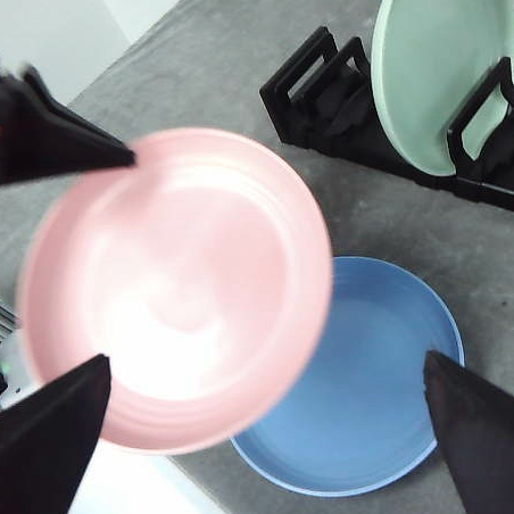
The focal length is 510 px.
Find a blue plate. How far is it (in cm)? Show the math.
Pixel: (350, 429)
Edge pixels: (306, 492), (423, 283)
Size in pixels = √((423 − 306)² + (492 − 283)²) = 240 px
Actual size ≈ 18.4 cm
Depth = focal length × actual size ÷ size in pixels = 510 × 18.4 ÷ 240 = 39.1 cm
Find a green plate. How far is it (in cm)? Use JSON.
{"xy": [446, 26], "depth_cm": 45.6}
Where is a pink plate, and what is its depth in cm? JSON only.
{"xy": [181, 265], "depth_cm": 34.7}
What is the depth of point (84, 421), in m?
0.11
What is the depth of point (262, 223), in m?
0.34
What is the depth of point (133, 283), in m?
0.35
